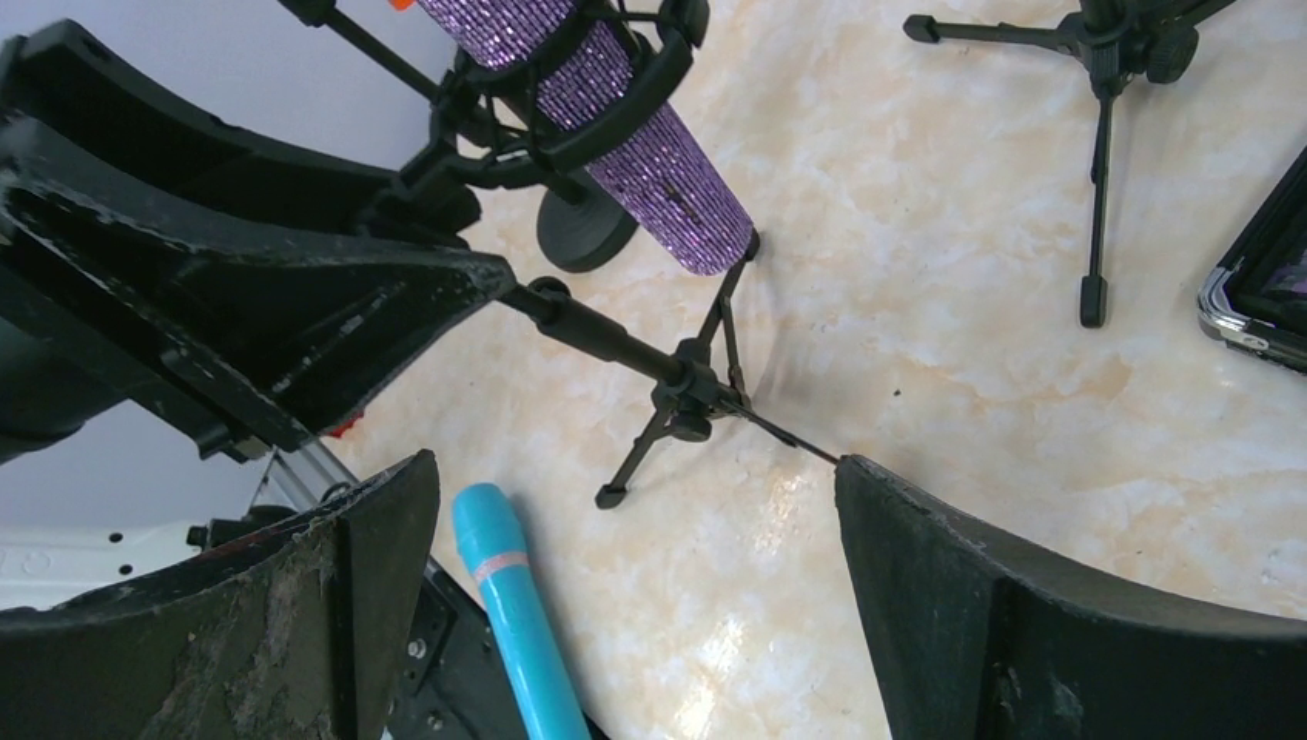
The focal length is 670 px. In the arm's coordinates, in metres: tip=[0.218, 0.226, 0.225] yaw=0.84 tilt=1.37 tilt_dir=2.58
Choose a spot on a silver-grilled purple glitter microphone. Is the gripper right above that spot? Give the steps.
Silver-grilled purple glitter microphone: pixel (655, 173)
Where the gripper would land: (929, 578)
Gap right in the image ≈ -0.026 m
Gap up in the image ≈ 0.127 m
Image right, in the arm's axes = (cos(yaw), sin(yaw)) = (cos(0.84), sin(0.84)) = (0.667, 0.745)
Image up, in the arm's axes = (-sin(yaw), cos(yaw)) = (-0.745, 0.667)
Move = gap right * image right + gap up * image up = -0.026 * (0.667, 0.745) + 0.127 * (-0.745, 0.667) = (-0.112, 0.065) m
New position = tip + move = (0.218, 0.226) + (-0.112, 0.065) = (0.106, 0.291) m
Distance to move = sqrt((-0.112)^2 + 0.065^2) = 0.129 m
Lined up (within 0.02 m)? 0.129 >= 0.02, so no
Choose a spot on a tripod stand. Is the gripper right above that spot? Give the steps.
Tripod stand: pixel (1127, 37)
Where the gripper would land: (929, 578)
Gap right in the image ≈ 0.132 m
Gap up in the image ≈ 0.199 m
Image right, in the arm's axes = (cos(yaw), sin(yaw)) = (cos(0.84), sin(0.84)) = (0.667, 0.745)
Image up, in the arm's axes = (-sin(yaw), cos(yaw)) = (-0.745, 0.667)
Move = gap right * image right + gap up * image up = 0.132 * (0.667, 0.745) + 0.199 * (-0.745, 0.667) = (-0.060, 0.231) m
New position = tip + move = (0.218, 0.226) + (-0.060, 0.231) = (0.158, 0.457) m
Distance to move = sqrt((-0.060)^2 + 0.231^2) = 0.239 m
Lined up (within 0.02 m)? 0.239 >= 0.02, so no
